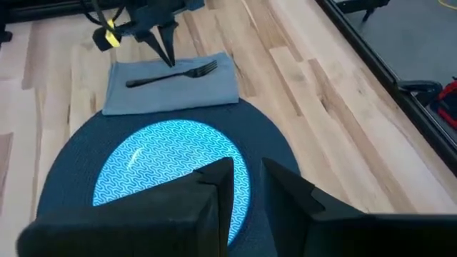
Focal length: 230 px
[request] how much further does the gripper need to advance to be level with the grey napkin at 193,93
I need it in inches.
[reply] 12.7 inches
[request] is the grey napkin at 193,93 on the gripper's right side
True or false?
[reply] false
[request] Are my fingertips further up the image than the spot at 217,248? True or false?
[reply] true
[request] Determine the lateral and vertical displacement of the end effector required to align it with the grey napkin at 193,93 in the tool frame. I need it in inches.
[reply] left by 2.8 inches, then down by 1.3 inches
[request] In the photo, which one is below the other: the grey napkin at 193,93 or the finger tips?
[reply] the finger tips
